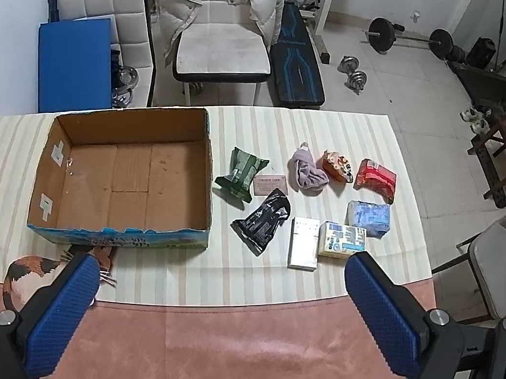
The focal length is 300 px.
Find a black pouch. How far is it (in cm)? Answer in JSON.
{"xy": [263, 219], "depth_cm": 57.3}
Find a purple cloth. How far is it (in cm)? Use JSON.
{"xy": [306, 171], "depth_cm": 61.2}
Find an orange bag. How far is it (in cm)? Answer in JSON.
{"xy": [338, 165], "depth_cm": 61.8}
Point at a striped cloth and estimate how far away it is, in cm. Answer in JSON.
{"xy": [171, 273], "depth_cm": 52.6}
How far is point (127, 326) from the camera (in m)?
0.469
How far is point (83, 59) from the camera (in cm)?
97.5
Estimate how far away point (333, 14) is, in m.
2.159
